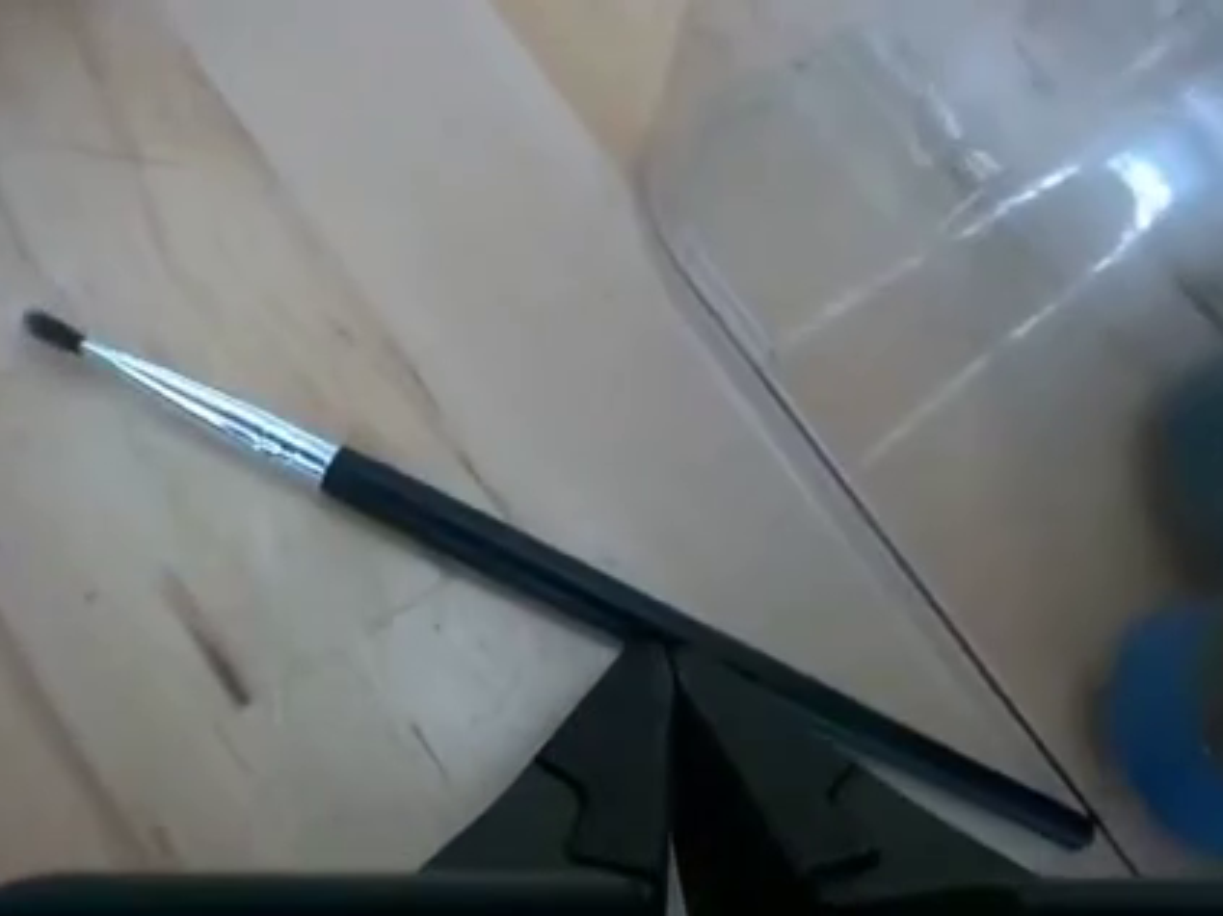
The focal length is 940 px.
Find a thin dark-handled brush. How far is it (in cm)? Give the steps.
Position in the image: (377, 498)
Opposite edges: (24, 314), (1084, 843)
Size in pixels = √((1084 - 24)² + (843 - 314)²) = 1185 px
Physical size ≈ 13.9 cm
Distance from the camera = focal length · physical size / size in pixels = 940 · 13.9 / 1185 = 11.0 cm
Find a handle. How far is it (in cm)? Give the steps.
Position in the image: (565, 588)
Opposite edges: (328, 468), (1084, 843)
Size in pixels = √((1084 - 328)² + (843 - 468)²) = 844 px
Physical size ≈ 10.2 cm
Distance from the camera = focal length · physical size / size in pixels = 940 · 10.2 / 844 = 11.4 cm
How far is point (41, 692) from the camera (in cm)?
9.5
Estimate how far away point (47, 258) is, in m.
0.109
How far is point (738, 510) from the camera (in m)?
0.120
